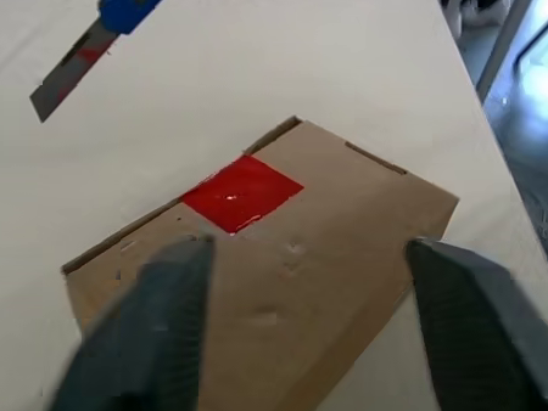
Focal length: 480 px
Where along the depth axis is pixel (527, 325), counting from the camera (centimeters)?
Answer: 6.6
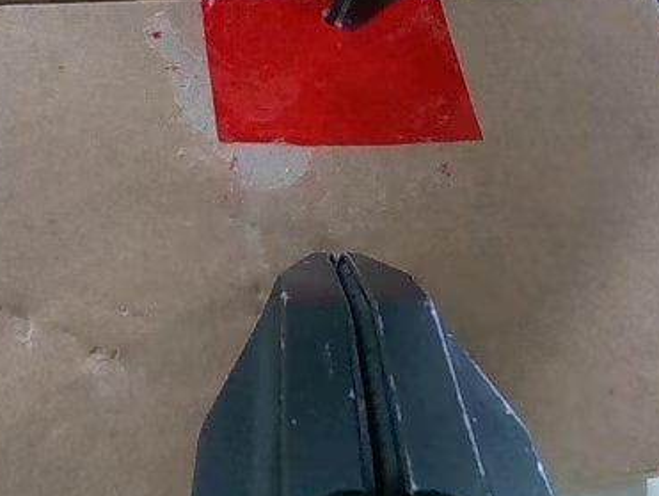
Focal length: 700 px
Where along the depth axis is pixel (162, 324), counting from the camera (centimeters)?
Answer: 8.9
